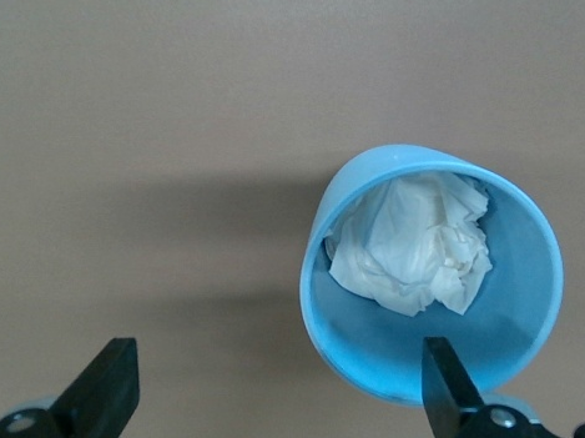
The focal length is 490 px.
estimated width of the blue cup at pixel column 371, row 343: 0.077m
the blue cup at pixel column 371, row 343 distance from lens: 0.179m
